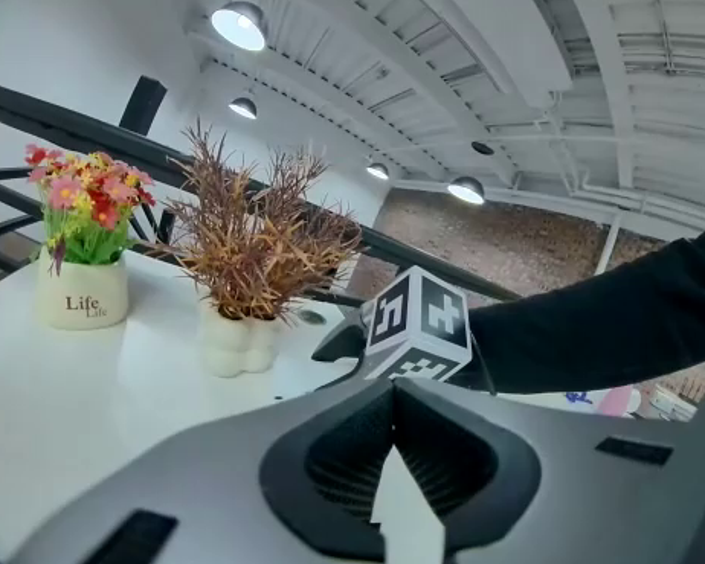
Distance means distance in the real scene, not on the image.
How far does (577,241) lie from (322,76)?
634.7cm

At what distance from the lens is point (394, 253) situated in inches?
34.35

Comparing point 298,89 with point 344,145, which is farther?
point 344,145

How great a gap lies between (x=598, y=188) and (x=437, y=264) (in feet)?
13.607

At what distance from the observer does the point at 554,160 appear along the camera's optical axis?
245.6cm

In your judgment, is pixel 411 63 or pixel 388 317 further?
pixel 411 63

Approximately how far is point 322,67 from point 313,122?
8.623ft

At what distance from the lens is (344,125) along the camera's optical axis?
20.628 feet

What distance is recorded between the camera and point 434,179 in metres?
6.440

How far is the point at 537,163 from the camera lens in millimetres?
3494

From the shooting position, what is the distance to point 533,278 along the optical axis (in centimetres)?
384.4

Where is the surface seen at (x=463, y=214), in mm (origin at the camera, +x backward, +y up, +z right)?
(-5654, 1868, 3003)

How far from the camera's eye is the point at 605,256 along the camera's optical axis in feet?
8.233

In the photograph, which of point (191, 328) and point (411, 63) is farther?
point (411, 63)

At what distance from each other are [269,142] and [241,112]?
71.89 inches

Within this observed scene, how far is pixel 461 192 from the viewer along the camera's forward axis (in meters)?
3.596

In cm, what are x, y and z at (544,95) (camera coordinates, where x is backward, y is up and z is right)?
(-152.8, 210.7, 205.4)

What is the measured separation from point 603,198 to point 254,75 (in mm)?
8491

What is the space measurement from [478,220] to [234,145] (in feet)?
22.884

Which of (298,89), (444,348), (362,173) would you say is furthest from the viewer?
(362,173)

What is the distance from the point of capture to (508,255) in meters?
4.380

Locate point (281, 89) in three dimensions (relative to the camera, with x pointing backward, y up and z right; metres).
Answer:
(-5.180, 5.231, -2.197)

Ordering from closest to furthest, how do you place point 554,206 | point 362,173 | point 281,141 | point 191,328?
1. point 191,328
2. point 554,206
3. point 281,141
4. point 362,173
